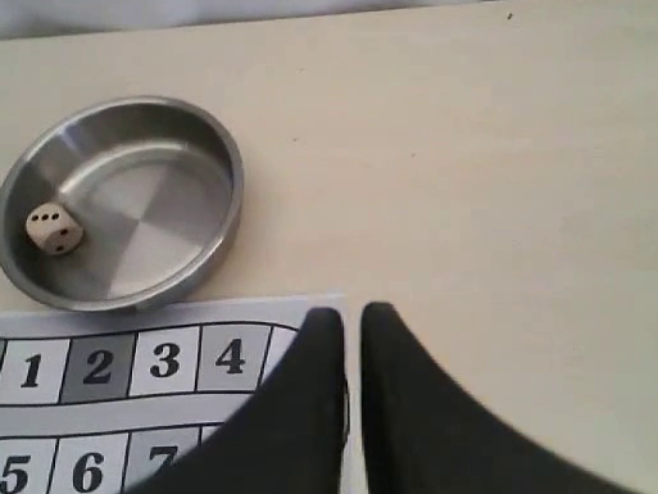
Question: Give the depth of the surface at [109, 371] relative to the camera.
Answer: 0.434 meters.

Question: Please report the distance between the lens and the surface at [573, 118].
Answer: 0.488 meters.

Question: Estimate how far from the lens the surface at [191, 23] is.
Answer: 0.593 meters.

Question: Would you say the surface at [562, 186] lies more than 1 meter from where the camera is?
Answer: Nope.

